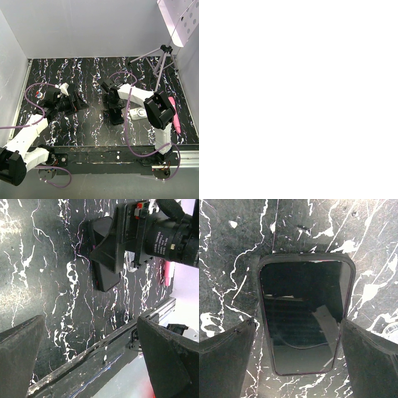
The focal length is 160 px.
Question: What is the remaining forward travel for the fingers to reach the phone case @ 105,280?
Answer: 7.2 inches

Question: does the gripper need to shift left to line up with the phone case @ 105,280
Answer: no

